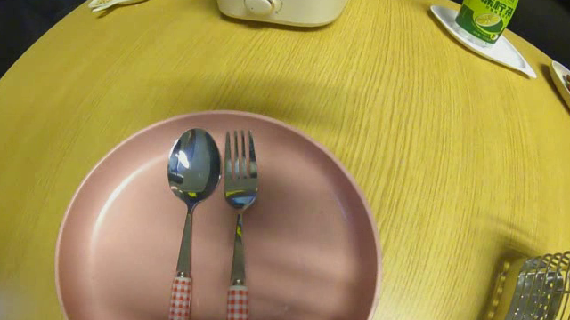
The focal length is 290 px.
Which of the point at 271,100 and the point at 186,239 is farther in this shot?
the point at 271,100

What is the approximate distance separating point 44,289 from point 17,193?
115 millimetres

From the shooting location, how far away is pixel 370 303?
135 millimetres

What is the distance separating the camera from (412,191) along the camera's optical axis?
0.615ft

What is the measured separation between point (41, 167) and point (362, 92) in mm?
289

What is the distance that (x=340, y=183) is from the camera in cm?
17.2

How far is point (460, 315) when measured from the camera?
14.3cm

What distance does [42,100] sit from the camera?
0.25 meters

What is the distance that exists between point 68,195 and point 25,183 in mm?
68

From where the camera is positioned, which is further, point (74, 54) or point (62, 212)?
point (74, 54)

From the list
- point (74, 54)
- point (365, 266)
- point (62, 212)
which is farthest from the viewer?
point (74, 54)

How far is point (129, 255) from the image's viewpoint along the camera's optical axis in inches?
6.20

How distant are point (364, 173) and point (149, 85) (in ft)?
0.66

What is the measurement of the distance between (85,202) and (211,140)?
0.323 ft

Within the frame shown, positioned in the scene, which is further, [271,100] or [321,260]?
[271,100]

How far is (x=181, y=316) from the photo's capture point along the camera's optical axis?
0.441ft

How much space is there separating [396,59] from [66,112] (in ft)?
1.07

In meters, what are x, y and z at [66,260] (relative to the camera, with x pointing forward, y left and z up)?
(0.138, 0.140, -0.066)

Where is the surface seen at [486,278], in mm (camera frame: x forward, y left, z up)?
(156, -149, -81)

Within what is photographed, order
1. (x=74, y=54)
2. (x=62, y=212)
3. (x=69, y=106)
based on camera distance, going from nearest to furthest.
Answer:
(x=62, y=212) → (x=69, y=106) → (x=74, y=54)

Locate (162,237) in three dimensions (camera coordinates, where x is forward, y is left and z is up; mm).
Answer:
(165, 77, -54)

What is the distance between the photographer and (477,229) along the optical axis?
17.4 centimetres

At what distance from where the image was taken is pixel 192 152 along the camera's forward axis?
18.3cm
